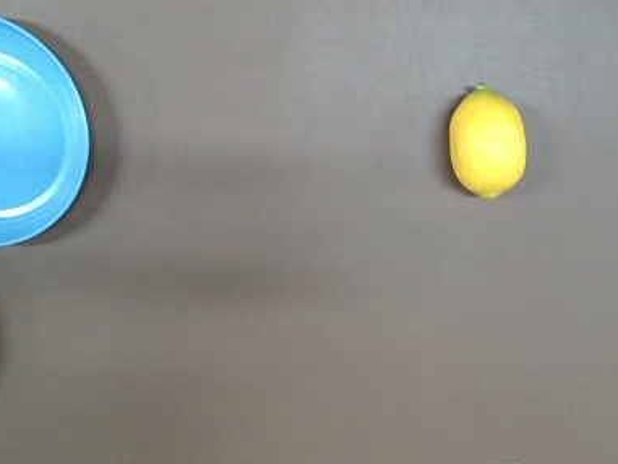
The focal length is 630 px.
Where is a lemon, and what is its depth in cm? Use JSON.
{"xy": [489, 141], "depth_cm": 49.1}
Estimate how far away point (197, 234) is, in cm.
57.0
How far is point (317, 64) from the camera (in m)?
0.535
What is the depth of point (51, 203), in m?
0.551
